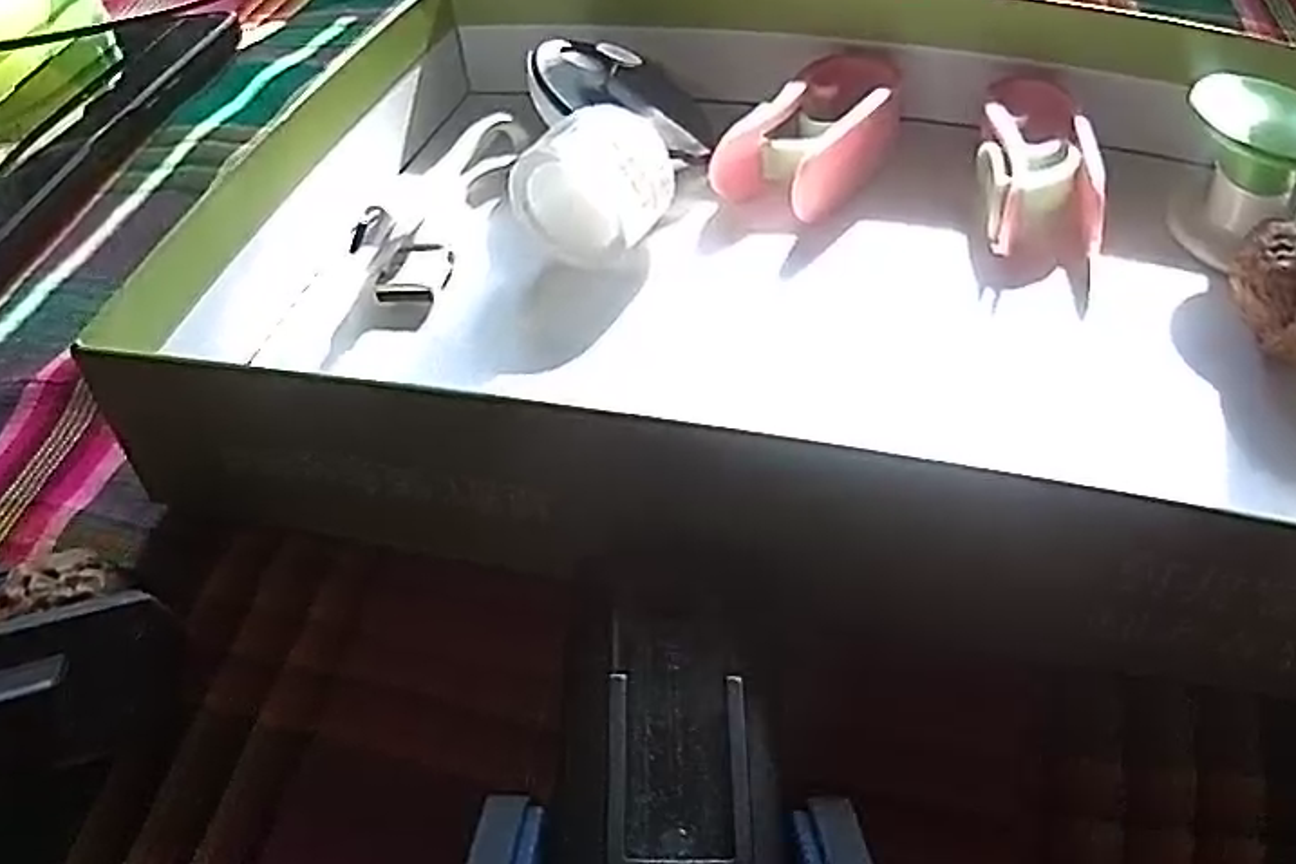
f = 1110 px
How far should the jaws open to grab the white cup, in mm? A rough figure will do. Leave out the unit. 32
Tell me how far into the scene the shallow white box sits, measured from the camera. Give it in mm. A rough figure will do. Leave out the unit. 131
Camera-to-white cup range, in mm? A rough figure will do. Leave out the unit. 196
